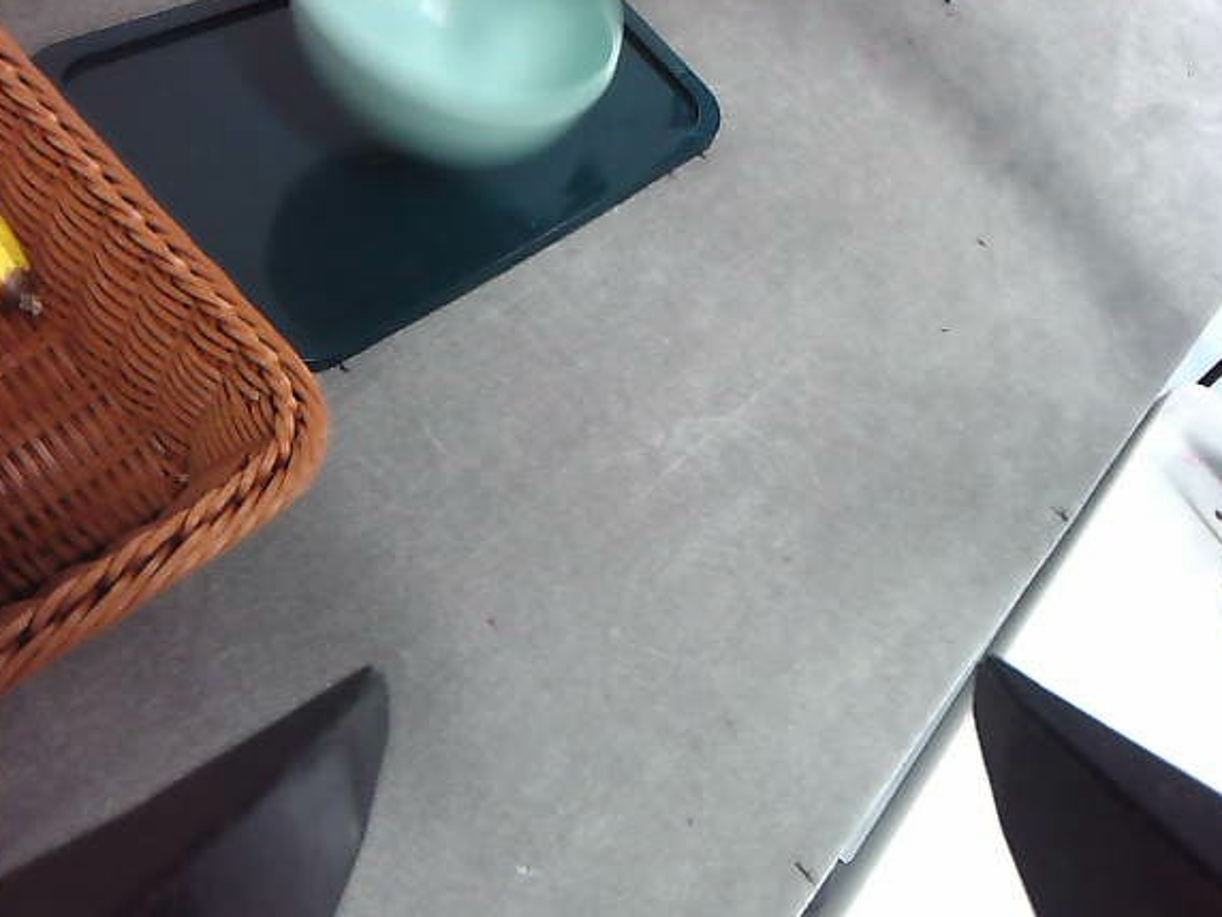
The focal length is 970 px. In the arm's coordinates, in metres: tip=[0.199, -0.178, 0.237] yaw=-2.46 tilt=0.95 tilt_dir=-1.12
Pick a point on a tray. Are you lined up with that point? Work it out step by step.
Tray: at (413, 223)
Where the gripper would land if lowered vertically: (472, 906)
Error right in the image ≈ -0.055 m
Error up in the image ≈ 0.252 m
Image right, in the arm's axes = (cos(yaw), sin(yaw)) = (cos(-2.46), sin(-2.46)) = (-0.777, -0.630)
Image up, in the arm's axes = (-sin(yaw), cos(yaw)) = (0.630, -0.777)
Move = error right · image right + error up · image up = -0.055 · (-0.777, -0.630) + 0.252 · (0.630, -0.777) = (0.201, -0.161) m
Goal = tip + move = (0.199, -0.178) + (0.201, -0.161) = (0.400, -0.339) m
Distance to move = √(0.201² + (-0.161)²) = 0.258 m
Lined up (within 0.02 m)? 0.258 ≥ 0.02, so no
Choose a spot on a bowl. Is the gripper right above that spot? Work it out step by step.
Bowl: at (453, 37)
Where the gripper would land if lowered vertically: (472, 906)
Error right in the image ≈ -0.051 m
Error up in the image ≈ 0.332 m
Image right, in the arm's axes = (cos(yaw), sin(yaw)) = (cos(-2.46), sin(-2.46)) = (-0.777, -0.630)
Image up, in the arm's axes = (-sin(yaw), cos(yaw)) = (0.630, -0.777)
Move = error right · image right + error up · image up = -0.051 · (-0.777, -0.630) + 0.332 · (0.630, -0.777) = (0.249, -0.226) m
Goal = tip + move = (0.199, -0.178) + (0.249, -0.226) = (0.448, -0.404) m
Distance to move = √(0.249² + (-0.226)²) = 0.336 m
Lined up (within 0.02 m)? 0.336 ≥ 0.02, so no
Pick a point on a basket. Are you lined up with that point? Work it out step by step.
Basket: at (114, 413)
Where the gripper would land if lowered vertically: (472, 906)
Error right in the image ≈ -0.134 m
Error up in the image ≈ 0.138 m
Image right, in the arm's axes = (cos(yaw), sin(yaw)) = (cos(-2.46), sin(-2.46)) = (-0.777, -0.630)
Image up, in the arm's axes = (-sin(yaw), cos(yaw)) = (0.630, -0.777)
Move = error right · image right + error up · image up = -0.134 · (-0.777, -0.630) + 0.138 · (0.630, -0.777) = (0.191, -0.023) m
Goal = tip + move = (0.199, -0.178) + (0.191, -0.023) = (0.390, -0.201) m
Distance to move = √(0.191² + (-0.023)²) = 0.192 m
Lined up (within 0.02 m)? 0.192 ≥ 0.02, so no
